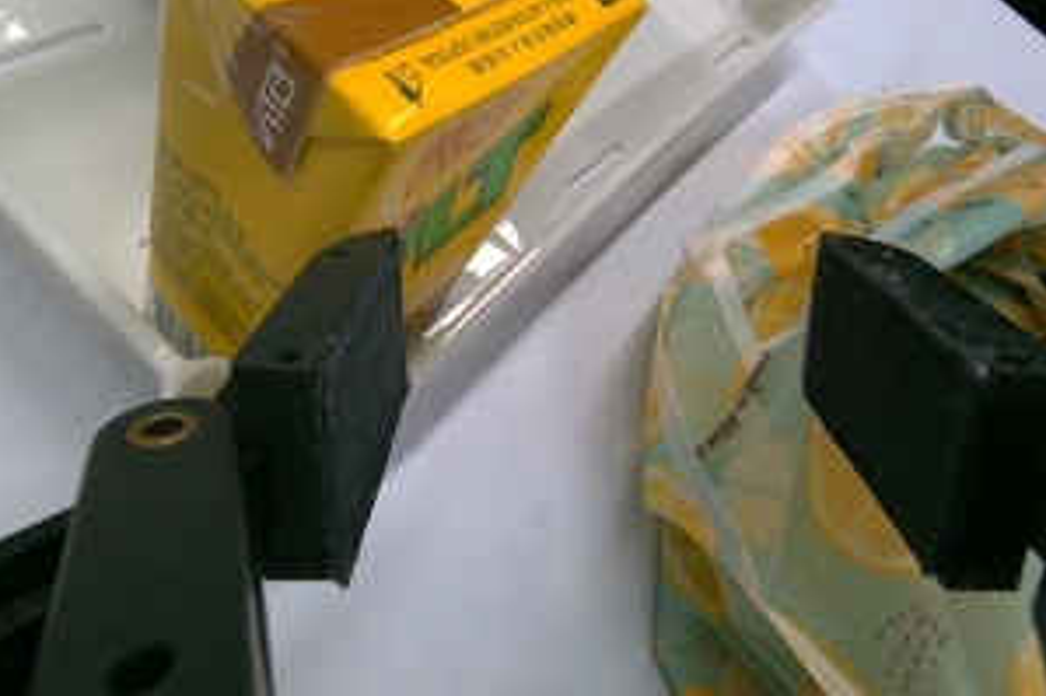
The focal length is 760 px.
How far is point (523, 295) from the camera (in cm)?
22.4
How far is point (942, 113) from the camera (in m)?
0.305
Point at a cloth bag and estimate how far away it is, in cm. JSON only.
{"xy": [802, 610], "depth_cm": 16.0}
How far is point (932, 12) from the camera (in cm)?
44.1
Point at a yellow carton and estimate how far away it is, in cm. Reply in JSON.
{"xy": [400, 19], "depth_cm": 10.1}
